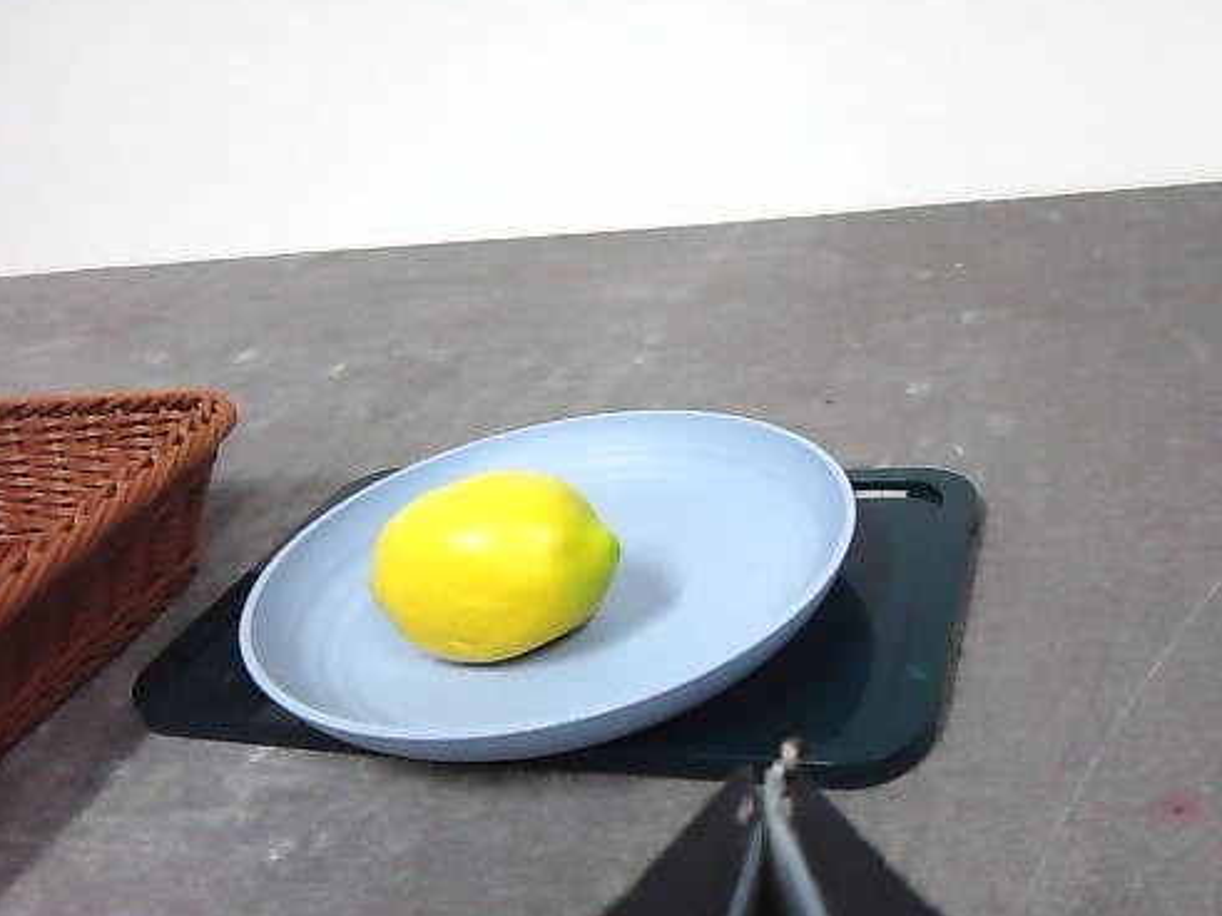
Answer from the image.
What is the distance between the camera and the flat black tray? The depth at the flat black tray is 0.357 m.
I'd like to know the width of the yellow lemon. To fit around the yellow lemon, the fingers should spread 0.071 m.
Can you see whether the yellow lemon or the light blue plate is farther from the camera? In this photo, of the yellow lemon and the light blue plate, the more distant one is the light blue plate.
